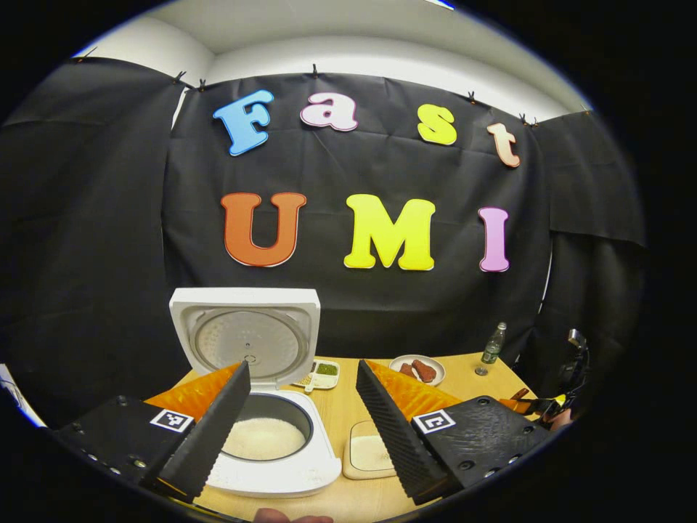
dist the open rice cooker at (266, 407) to pixel (483, 293)?
1. 42.0 cm 2. 378.0 cm 3. 87.3 cm 4. 181.7 cm
3
Which one's further back, the open rice cooker at (266, 407) or pixel (293, 280)?
1. the open rice cooker at (266, 407) 2. pixel (293, 280)
2
Work out how far pixel (372, 253) is from the camera's viewpoint.
1. 160.1 cm 2. 311.3 cm 3. 82.3 cm
3
What's the spatial distance between pixel (123, 258) and pixel (443, 324)?
1. 25.3 cm 2. 11.5 cm 3. 55.4 cm 4. 121.4 cm
4
Straight-line distance, pixel (231, 291) to pixel (433, 246)?
1. 151.8 cm 2. 105.3 cm 3. 218.9 cm 4. 73.0 cm
4
Which is farther from the spot the photo was taken from, pixel (123, 258) or pixel (433, 246)?
1. pixel (433, 246) 2. pixel (123, 258)
1
How far does the camera sit from pixel (483, 293)?
1. 41.0 cm 2. 168.0 cm 3. 83.0 cm
3
How big is the depth gap between pixel (443, 324) and pixel (231, 291)?
1. 55.0 cm 2. 32.6 cm
1
